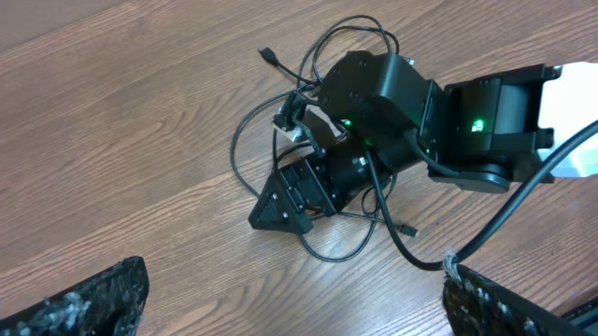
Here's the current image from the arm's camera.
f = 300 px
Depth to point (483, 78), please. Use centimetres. Point (483, 78) is at a depth of 22.9 cm.
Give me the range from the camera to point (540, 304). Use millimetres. Along the camera's viewing axis, point (540, 304) is 393 mm out.
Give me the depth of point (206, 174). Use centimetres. The range from the camera to point (206, 174) is 45.6 cm.
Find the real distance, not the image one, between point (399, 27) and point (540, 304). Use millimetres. The distance of point (399, 27) from point (540, 304) is about 456 mm.
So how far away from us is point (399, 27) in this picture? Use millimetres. From the viewpoint of this photo, point (399, 27) is 508 mm away.
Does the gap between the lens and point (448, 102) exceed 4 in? yes
